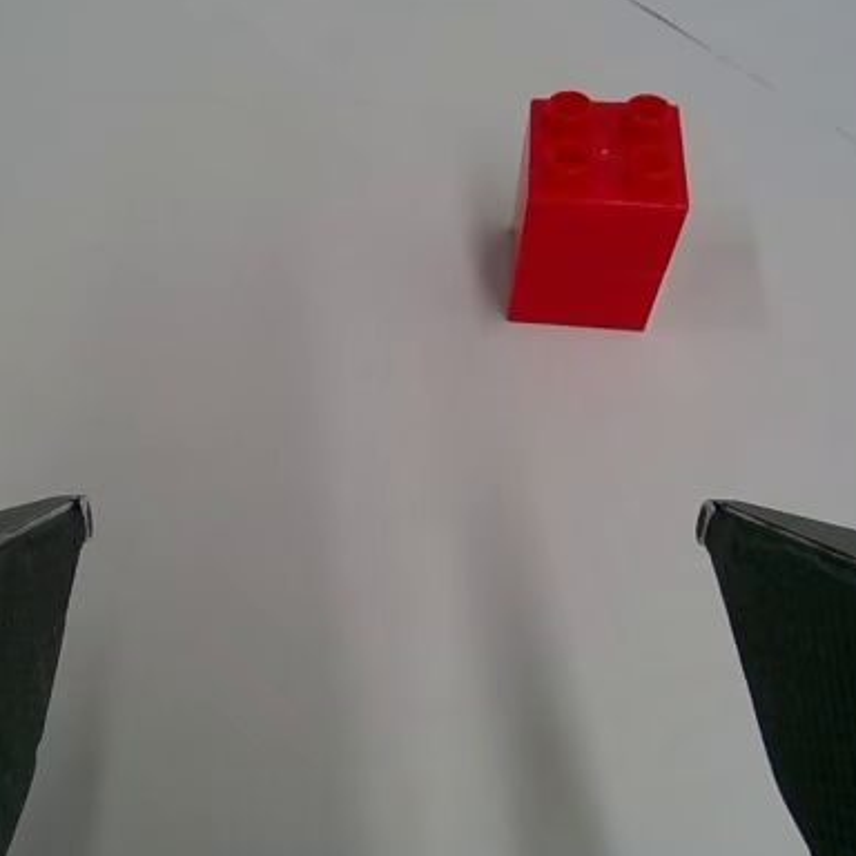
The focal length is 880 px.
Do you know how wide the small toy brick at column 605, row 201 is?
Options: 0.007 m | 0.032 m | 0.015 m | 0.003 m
0.032 m
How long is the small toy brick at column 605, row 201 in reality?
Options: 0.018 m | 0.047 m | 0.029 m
0.047 m
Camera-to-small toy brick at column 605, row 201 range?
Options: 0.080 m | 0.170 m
0.170 m
